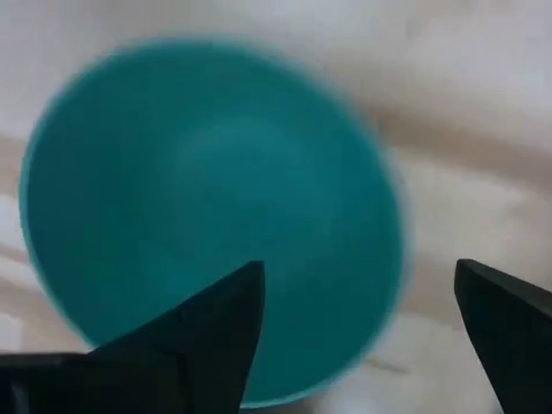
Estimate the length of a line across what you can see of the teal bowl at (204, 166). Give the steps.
Physical size ≈ 15.3 cm
Edge pixels: (31, 140), (400, 290)
Size in the image = √((400 - 31)² + (290 - 140)²) = 398 px
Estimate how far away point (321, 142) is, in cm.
18.3
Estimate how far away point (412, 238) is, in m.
0.209
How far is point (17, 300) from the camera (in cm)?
25.0
